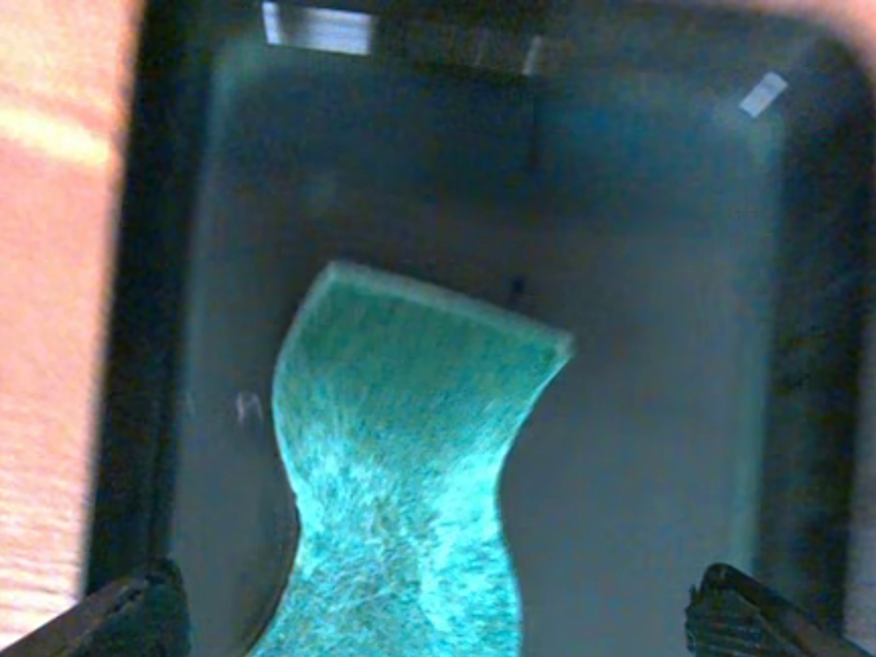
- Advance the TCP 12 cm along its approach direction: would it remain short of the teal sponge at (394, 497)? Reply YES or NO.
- NO
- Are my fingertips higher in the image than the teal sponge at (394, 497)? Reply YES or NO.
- NO
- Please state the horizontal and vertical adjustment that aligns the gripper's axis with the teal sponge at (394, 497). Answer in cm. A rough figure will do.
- left by 1 cm and down by 3 cm
